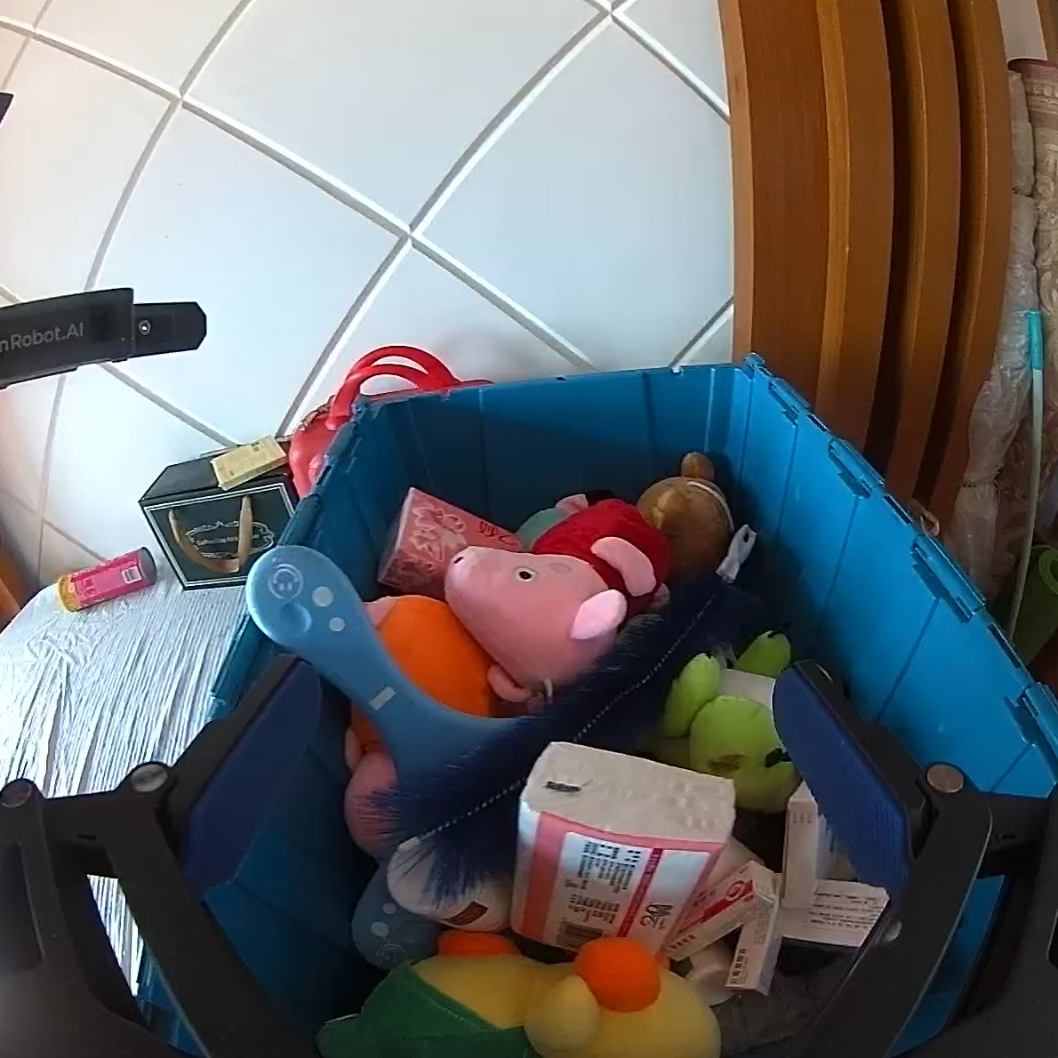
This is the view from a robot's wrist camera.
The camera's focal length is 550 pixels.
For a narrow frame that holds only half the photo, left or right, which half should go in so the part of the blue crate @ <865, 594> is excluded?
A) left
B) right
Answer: A)
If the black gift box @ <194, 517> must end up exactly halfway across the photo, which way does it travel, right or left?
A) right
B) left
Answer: A)
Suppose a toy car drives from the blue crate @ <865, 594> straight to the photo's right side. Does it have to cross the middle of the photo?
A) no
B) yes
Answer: A)
